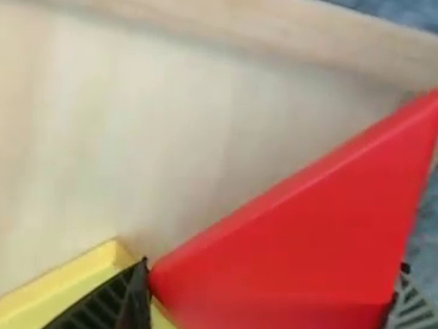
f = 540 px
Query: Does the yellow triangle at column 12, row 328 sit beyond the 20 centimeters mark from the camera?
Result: no
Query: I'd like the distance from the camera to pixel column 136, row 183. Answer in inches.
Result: 4.6 inches
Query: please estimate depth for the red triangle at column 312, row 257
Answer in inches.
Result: 4.1 inches
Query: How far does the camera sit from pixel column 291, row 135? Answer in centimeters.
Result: 11.7 centimeters
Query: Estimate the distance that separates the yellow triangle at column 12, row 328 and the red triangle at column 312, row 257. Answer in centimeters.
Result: 7.2 centimeters
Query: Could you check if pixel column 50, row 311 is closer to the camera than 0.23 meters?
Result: yes
